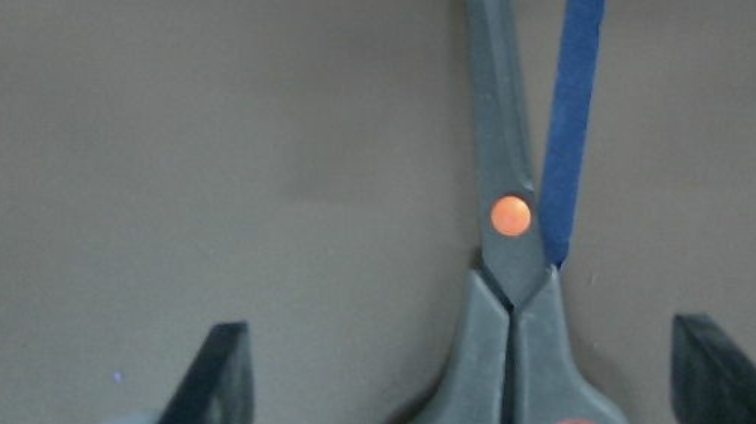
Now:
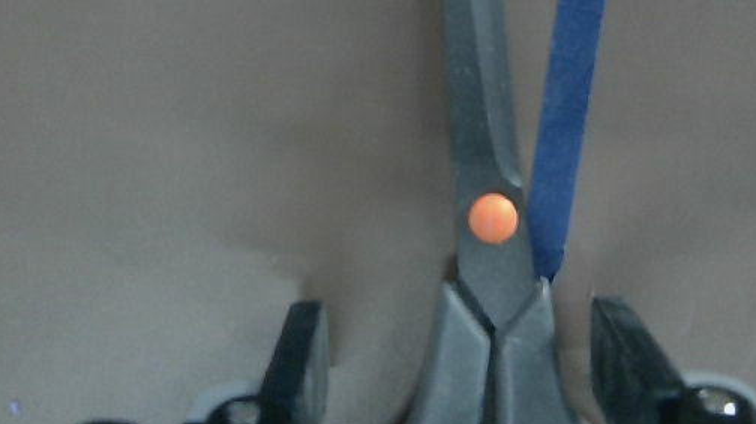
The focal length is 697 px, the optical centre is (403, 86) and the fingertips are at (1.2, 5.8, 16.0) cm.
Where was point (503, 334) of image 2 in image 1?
[520, 311]
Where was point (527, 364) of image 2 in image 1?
[540, 336]
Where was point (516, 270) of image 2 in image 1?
[530, 258]
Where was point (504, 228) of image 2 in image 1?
[520, 224]
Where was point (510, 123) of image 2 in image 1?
[524, 138]
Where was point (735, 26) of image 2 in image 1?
[708, 58]
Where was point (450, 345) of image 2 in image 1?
[476, 320]
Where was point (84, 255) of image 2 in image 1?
[175, 249]
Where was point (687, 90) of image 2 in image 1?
[670, 111]
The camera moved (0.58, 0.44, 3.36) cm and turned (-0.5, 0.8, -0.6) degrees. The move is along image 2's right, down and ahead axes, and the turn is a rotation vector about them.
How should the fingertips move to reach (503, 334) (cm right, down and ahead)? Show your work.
Same point in image 1: (520, 311)
Lens distortion: small
Corrected for the turn = (520, 311) rotated by (0.5, -0.8, 0.6) degrees = (507, 305)
Shift in y = 305 - 334 = -29 px
Pixels from centre = 305 - 86 = 219 px
Depth = (focal length * move down - pixels from centre * move ahead) / shift = (697 * 0.44 - 219 * 3.36) / (-29) = (306.68 - 735.84) / (-29) = -429.16 / (-29) = 14.8 cm
Right of the camera = (x - centre x) * depth / focal length = (503 - 403) * 14.8 / 697 = 2.1 cm
Down from the camera = (y - centre y) * depth / focal length = (334 - 86) * 14.8 / 697 = 5.3 cm
From the fingertips = (right, down, depth) - fingertips = (2.1, 5.3, 14.8) - (1.2, 5.8, 16.0) = (0.9, -0.5, -1.2) cm
Would the fingertips close on that exact spot? yes
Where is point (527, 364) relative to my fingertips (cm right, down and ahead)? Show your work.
Same point in image 1: (540, 336)
Lens distortion: small
Corrected for the turn = (540, 336) rotated by (0.5, -0.8, 0.6) degrees = (527, 330)
Shift in y = 330 - 364 = -34 px
Pixels from centre = 330 - 86 = 244 px
Depth = (focal length * move down - pixels from centre * move ahead) / shift = (697 * 0.44 - 244 * 3.36) / (-34) = (306.68 - 819.84) / (-34) = -513.16 / (-34) = 15.1 cm
Right of the camera = (x - centre x) * depth / focal length = (527 - 403) * 15.1 / 697 = 2.7 cm
Down from the camera = (y - centre y) * depth / focal length = (364 - 86) * 15.1 / 697 = 6.0 cm
From the fingertips = (right, down, depth) - fingertips = (2.7, 6.0, 15.1) - (1.2, 5.8, 16.0) = (1.5, 0.2, -0.9) cm
Would the fingertips close on that exact spot? yes
